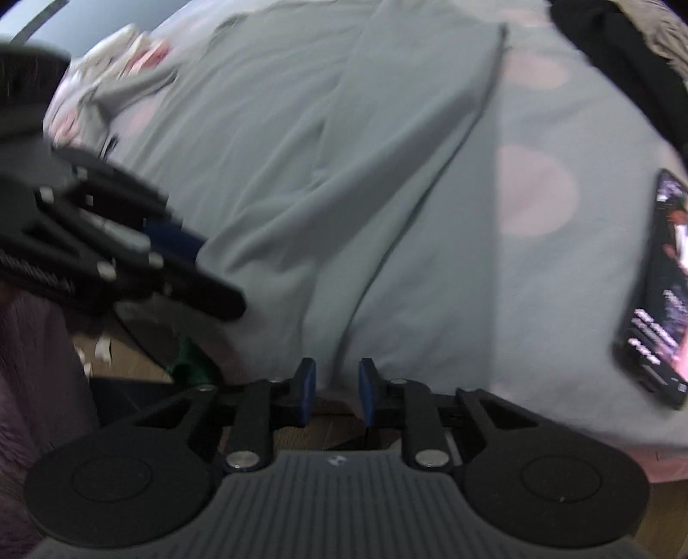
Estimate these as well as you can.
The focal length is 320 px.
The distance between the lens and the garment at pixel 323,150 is twenty centimetres.
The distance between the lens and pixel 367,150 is nineteen centimetres.
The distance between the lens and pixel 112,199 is thirteen centimetres.
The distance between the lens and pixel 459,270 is fifteen centimetres.
